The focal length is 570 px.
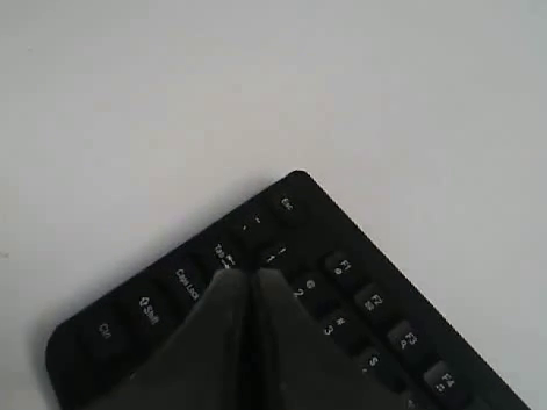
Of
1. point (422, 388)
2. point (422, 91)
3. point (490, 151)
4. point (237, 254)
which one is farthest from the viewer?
point (422, 91)

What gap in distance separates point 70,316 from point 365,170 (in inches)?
6.20

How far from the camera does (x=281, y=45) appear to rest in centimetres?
33.7

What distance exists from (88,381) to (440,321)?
14.1cm

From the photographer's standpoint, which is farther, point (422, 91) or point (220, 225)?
point (422, 91)

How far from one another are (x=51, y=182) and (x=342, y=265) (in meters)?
0.153

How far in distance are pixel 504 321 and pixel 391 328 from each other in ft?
0.185

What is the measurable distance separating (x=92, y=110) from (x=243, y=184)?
98 millimetres

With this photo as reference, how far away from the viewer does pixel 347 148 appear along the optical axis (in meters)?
0.300

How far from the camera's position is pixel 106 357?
22.7 cm

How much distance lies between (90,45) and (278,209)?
0.169m

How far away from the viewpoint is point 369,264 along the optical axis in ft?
0.813

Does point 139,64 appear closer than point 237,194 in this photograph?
No

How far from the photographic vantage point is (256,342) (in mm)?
100

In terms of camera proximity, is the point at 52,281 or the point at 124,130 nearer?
the point at 52,281

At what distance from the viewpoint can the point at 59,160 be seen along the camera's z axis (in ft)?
0.968

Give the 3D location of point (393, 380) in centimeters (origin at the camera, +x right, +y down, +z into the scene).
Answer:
(4.5, 6.6, 22.2)

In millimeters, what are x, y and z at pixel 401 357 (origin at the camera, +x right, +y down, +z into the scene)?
(49, 58, 226)

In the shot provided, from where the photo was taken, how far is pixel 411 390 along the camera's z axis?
220mm

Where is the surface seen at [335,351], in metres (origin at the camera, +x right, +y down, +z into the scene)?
(0.009, 0.021, 0.086)

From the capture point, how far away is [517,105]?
1.032ft

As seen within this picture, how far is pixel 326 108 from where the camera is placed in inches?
12.33

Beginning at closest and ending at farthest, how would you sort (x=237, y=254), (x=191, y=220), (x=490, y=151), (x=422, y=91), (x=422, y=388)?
(x=422, y=388) → (x=237, y=254) → (x=191, y=220) → (x=490, y=151) → (x=422, y=91)
